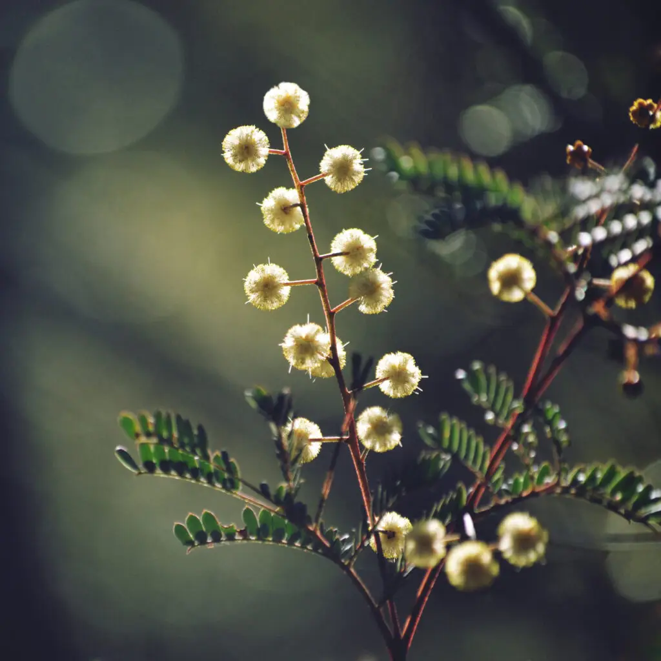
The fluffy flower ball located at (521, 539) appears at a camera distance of 0.116 m.
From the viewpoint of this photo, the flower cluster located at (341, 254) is 0.137 m away.
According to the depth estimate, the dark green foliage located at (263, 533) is 0.136 m from the camera.
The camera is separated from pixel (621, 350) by 0.121 m.
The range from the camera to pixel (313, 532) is 0.131 m.
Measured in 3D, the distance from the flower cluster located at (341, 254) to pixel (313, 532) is 0.038 m.
